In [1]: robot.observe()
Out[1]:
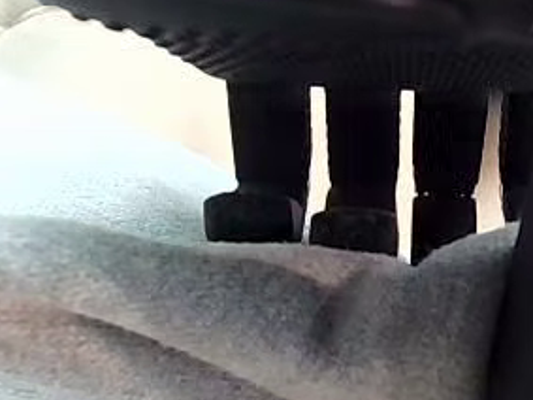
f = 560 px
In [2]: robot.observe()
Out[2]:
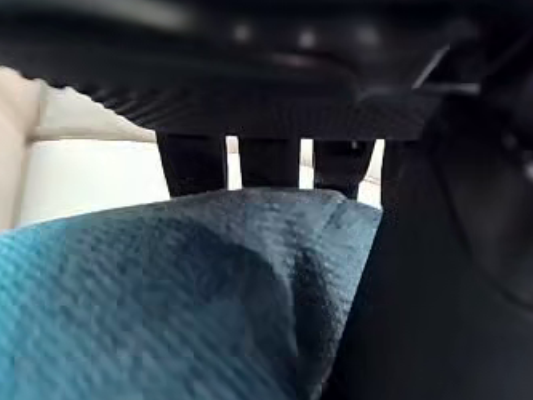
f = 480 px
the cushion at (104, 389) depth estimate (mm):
59
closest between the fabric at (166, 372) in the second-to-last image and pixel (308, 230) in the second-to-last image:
fabric at (166, 372) in the second-to-last image
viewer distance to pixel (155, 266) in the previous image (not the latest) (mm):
82
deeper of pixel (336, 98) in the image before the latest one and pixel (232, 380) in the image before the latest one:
pixel (336, 98) in the image before the latest one
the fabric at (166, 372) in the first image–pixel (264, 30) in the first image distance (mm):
47
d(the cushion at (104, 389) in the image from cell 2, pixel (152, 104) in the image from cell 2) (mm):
39
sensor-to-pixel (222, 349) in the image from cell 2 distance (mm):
62
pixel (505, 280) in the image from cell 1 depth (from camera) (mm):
63
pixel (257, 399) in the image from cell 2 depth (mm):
58
